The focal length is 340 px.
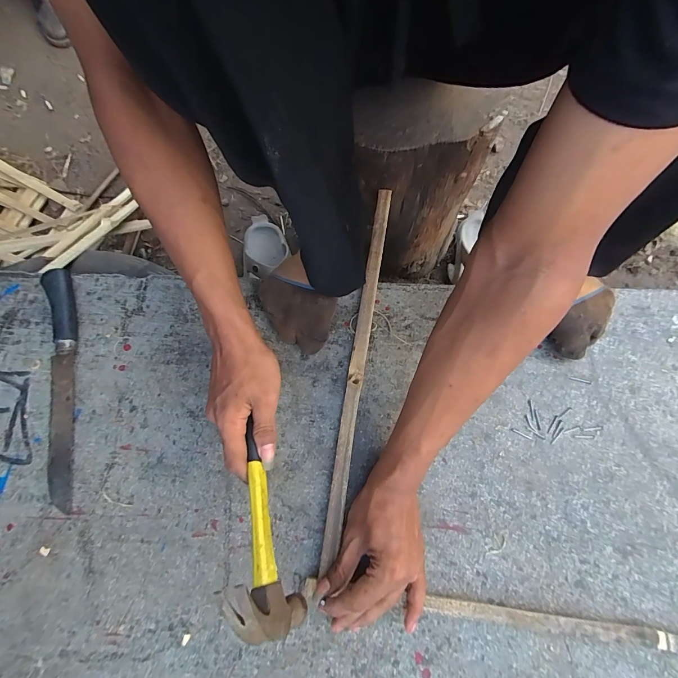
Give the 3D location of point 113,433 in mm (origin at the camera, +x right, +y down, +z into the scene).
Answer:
(-264, 111, 397)

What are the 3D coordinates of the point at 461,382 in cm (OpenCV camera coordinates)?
(9.7, 3.4, 26.9)

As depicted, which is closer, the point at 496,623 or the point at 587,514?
the point at 496,623

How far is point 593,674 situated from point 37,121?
1536 millimetres

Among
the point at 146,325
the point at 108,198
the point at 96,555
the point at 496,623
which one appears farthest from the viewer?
the point at 108,198

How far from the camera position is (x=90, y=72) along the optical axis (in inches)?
10.25

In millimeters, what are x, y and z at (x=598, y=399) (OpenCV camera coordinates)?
(303, 71, 396)

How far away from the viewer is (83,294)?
462mm

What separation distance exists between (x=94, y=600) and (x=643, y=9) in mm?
580

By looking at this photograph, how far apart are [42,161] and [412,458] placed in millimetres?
1189

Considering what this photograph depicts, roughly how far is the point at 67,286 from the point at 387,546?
504 mm

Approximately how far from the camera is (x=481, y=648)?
0.32 m

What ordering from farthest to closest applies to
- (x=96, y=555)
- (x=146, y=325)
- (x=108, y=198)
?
1. (x=108, y=198)
2. (x=146, y=325)
3. (x=96, y=555)

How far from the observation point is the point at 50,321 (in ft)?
1.48

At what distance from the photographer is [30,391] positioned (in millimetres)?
417

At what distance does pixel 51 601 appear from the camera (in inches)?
13.36

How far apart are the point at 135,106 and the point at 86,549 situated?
426mm

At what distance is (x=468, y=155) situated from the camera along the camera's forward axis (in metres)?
0.47

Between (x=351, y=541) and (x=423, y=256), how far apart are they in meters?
0.54

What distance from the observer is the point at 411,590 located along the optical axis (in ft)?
1.05

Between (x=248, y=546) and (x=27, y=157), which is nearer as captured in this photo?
(x=248, y=546)

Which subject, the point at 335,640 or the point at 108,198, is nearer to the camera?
the point at 335,640

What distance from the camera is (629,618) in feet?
1.06
